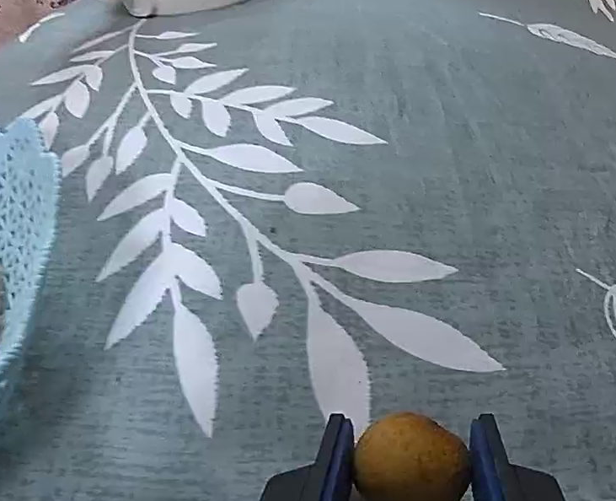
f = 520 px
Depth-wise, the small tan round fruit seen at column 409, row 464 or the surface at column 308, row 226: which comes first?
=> the small tan round fruit seen at column 409, row 464
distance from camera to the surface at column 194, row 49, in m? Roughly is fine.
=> approximately 0.31 metres
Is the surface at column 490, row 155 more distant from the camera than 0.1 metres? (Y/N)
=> Y
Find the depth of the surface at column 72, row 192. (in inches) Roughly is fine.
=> approximately 9 inches
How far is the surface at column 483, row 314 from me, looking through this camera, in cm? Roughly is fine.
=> approximately 16 centimetres
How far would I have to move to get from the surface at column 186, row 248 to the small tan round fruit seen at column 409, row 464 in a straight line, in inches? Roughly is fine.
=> approximately 5 inches
